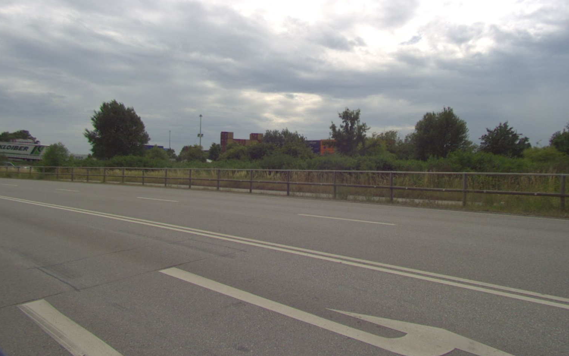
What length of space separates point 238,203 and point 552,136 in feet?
172

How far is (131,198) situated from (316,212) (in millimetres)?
9023

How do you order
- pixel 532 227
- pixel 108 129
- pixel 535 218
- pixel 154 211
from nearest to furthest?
pixel 532 227 → pixel 535 218 → pixel 154 211 → pixel 108 129

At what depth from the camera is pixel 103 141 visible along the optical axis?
65.4 m

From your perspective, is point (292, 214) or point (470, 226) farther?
point (292, 214)

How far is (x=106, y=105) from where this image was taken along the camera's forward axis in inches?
2643

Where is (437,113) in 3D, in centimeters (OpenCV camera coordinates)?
(2277, -930, 5569)

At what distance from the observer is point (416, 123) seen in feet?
189

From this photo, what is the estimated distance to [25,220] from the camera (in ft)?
32.7

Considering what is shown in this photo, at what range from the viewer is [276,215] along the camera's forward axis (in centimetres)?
1066

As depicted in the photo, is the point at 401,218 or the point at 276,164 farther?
the point at 276,164

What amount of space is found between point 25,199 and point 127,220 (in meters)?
9.49

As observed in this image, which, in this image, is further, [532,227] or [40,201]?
[40,201]

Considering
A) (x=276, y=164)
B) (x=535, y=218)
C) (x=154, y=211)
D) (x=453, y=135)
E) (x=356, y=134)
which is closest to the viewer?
(x=535, y=218)

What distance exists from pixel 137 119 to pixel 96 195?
56.1 m

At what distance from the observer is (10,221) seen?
980cm

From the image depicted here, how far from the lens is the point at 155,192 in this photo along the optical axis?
1962 centimetres

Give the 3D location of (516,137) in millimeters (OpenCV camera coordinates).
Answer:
(34690, -5899, 55879)

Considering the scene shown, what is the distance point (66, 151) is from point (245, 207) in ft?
132

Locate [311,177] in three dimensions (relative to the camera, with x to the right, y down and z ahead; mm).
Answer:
(1706, -35, 24308)

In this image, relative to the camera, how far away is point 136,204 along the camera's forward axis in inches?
543

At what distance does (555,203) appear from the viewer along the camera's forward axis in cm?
1128

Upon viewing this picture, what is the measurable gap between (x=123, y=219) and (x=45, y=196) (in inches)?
406
